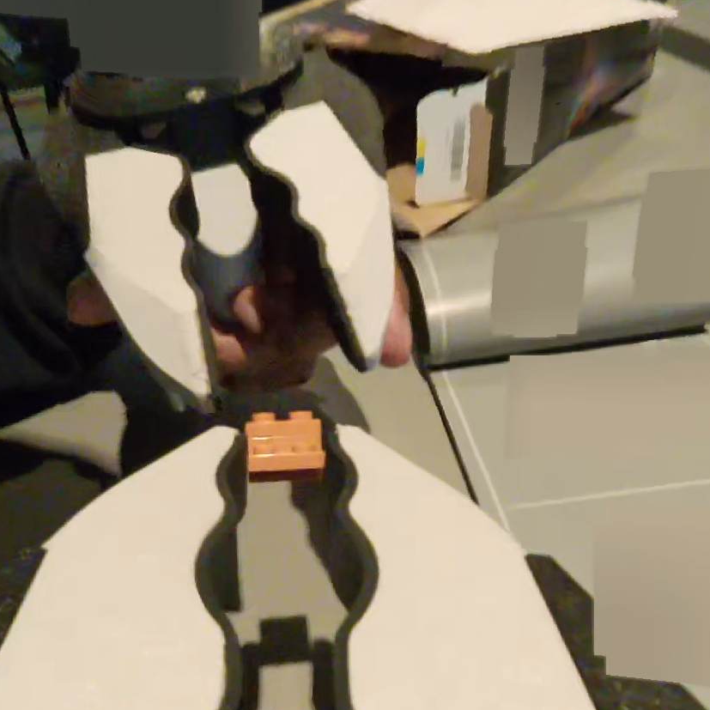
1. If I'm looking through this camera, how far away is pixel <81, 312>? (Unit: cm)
Around 23.5 cm
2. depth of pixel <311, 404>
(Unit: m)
Around 0.315 m
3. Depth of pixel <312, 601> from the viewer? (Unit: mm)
Around 224 mm
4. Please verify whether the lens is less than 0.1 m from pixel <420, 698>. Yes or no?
Yes
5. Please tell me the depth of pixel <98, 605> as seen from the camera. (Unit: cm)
Around 7.8 cm
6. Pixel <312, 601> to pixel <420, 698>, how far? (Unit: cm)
Around 16.3 cm
